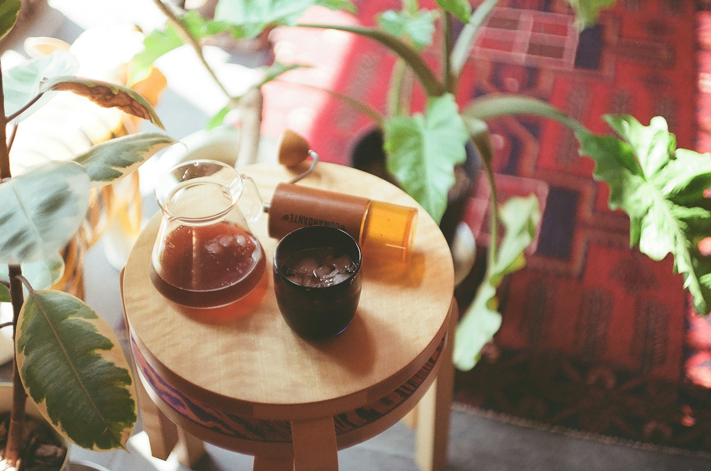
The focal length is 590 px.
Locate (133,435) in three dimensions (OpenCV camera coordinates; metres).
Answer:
(-0.48, 0.43, 1.27)

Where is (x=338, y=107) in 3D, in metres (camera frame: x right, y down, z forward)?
(-0.06, -0.42, 1.94)

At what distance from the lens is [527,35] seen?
2149mm

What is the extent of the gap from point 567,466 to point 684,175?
0.67 meters

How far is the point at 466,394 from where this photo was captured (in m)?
1.34

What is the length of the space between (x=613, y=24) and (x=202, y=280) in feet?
6.66

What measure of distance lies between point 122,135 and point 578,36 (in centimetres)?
171

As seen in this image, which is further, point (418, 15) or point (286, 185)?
point (418, 15)

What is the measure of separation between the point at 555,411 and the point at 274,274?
90cm

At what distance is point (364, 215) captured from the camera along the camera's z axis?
817mm

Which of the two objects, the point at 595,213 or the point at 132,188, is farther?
the point at 595,213

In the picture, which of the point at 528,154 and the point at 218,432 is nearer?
the point at 218,432

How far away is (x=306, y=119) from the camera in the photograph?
74.7 inches

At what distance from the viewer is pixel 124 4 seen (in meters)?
2.34

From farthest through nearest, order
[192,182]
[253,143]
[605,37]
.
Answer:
[605,37]
[253,143]
[192,182]

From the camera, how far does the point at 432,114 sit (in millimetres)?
1035

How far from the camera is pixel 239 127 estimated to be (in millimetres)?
1461

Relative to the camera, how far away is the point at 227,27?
108cm

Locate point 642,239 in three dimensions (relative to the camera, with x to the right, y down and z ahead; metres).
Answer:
(0.44, 0.01, 0.90)

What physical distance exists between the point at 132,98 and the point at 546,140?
4.76 feet

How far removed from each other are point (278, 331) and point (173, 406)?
0.54 ft

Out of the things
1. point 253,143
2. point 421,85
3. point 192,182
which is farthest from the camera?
point 421,85

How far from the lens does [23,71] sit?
0.77 metres
